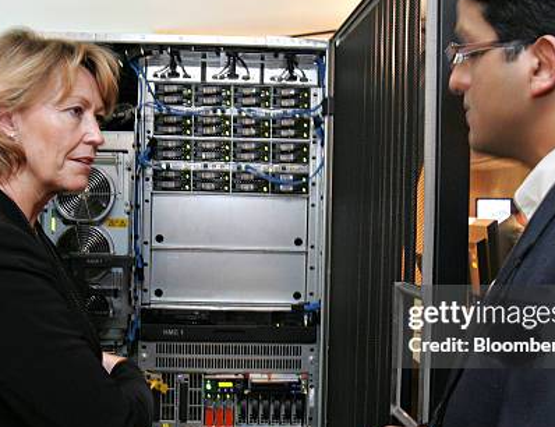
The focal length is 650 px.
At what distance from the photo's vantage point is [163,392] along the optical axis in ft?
7.75

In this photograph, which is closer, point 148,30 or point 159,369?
point 159,369

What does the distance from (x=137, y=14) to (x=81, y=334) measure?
5.06m

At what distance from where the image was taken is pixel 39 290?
1114 mm

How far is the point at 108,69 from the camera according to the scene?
146 cm

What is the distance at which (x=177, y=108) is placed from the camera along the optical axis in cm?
237

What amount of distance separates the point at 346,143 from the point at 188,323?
0.88 metres

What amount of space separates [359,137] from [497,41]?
1.02m

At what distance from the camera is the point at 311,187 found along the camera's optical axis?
2370mm

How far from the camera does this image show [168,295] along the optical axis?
2.40 metres

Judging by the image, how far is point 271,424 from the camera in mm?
2366

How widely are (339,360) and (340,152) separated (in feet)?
2.16

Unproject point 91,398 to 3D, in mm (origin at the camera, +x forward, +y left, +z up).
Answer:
(1112, 310, -309)

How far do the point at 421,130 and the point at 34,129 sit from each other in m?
0.76

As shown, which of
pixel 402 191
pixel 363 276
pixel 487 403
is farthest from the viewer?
pixel 363 276

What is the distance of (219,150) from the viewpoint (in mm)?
2400

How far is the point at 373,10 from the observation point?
1675mm

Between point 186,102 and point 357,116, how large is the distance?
785 mm

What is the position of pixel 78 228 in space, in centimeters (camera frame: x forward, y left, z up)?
(238, 71, -5)

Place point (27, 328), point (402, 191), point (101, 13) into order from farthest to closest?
point (101, 13)
point (402, 191)
point (27, 328)

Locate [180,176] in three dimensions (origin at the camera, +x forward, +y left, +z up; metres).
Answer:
(2.39, 0.35, 0.13)

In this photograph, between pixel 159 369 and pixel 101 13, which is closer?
pixel 159 369

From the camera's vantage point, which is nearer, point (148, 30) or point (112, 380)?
point (112, 380)
